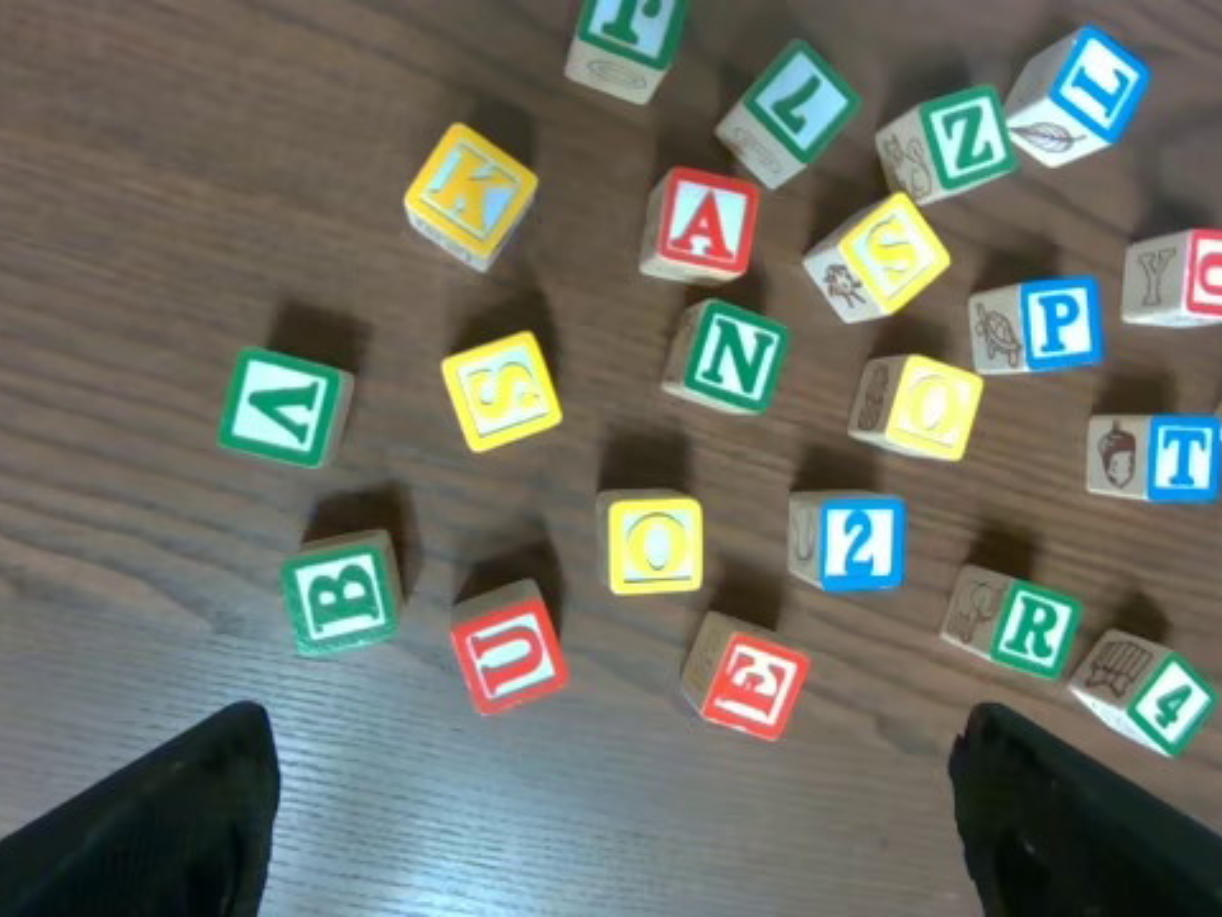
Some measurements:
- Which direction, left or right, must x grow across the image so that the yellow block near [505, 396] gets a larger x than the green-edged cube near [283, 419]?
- Right.
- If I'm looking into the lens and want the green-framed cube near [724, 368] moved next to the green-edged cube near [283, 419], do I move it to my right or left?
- Right.
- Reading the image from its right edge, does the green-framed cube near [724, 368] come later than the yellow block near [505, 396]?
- No.
